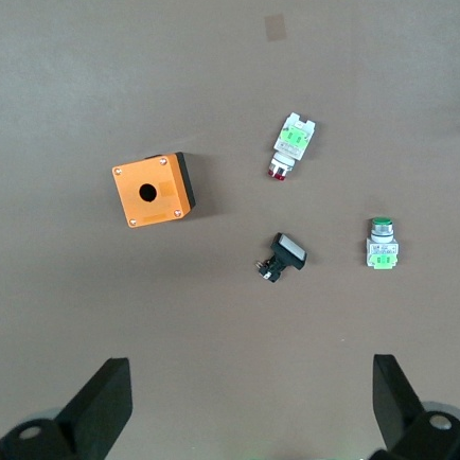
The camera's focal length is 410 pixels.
| jaw tip to the green-capped switch at (382, 244) distance | 396 mm. |
